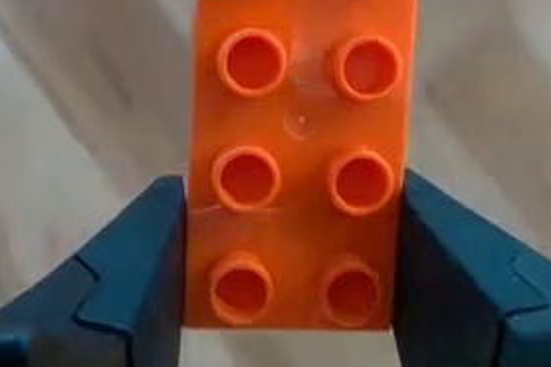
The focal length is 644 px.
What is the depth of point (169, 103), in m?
0.19
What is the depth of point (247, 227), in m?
0.09
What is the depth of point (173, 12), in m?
0.19
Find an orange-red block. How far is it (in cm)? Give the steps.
Position in the image: (302, 110)
Opposite edges: (193, 107), (409, 120)
Apparent span = √((409 - 193)² + (120 - 107)²) = 216 px
Real span ≈ 3.0 cm
Distance from the camera = focal length · real span / apparent span = 644 · 3.0 / 216 = 8.9 cm
